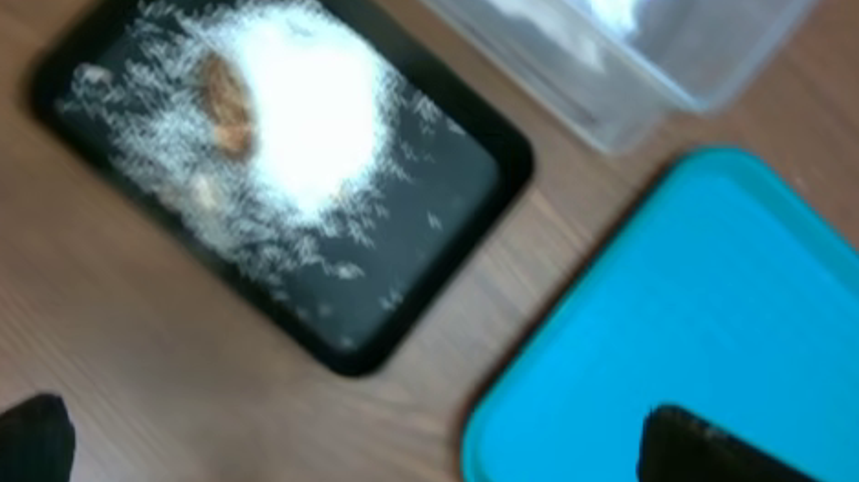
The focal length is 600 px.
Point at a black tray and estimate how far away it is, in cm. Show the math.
Location: (354, 281)
Edge pixels: (185, 242), (384, 14)
Apparent span = sqrt((384 - 185)^2 + (242 - 14)^2) = 303 px
Physical span: about 18.9 cm
Depth = focal length * physical span / apparent span = 600 * 18.9 / 303 = 37.4 cm
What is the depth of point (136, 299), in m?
0.368
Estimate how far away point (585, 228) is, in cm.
40.7
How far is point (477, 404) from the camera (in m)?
0.389
